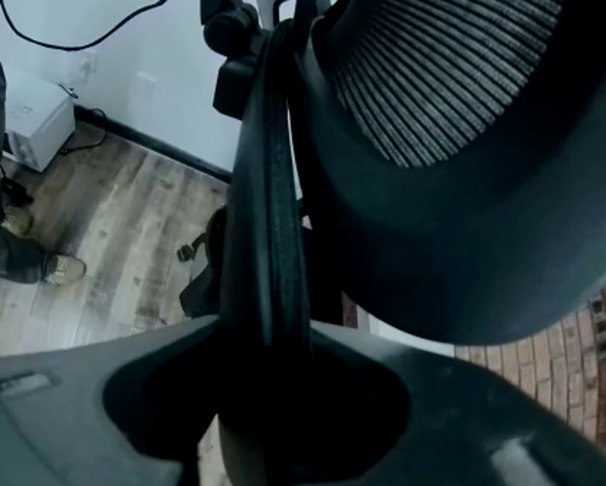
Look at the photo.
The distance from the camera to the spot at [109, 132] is 0.79 meters.
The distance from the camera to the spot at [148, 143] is 0.92 meters.
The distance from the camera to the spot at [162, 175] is 0.99 meters.
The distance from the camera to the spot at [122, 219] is 0.80 meters.
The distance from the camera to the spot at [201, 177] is 1.17 meters.
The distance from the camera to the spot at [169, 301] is 0.88 meters.
